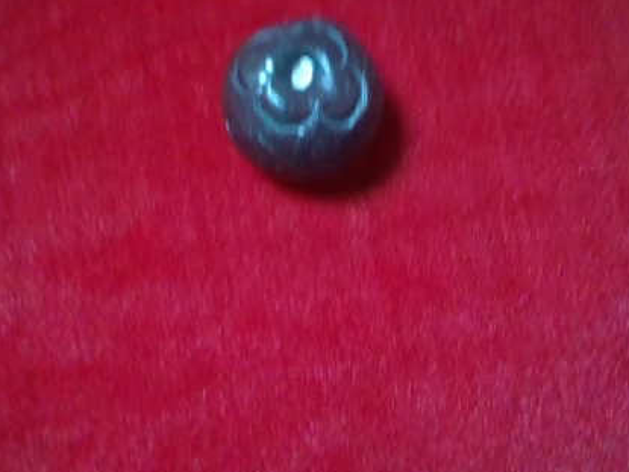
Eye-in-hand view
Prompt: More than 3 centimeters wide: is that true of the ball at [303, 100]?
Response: yes

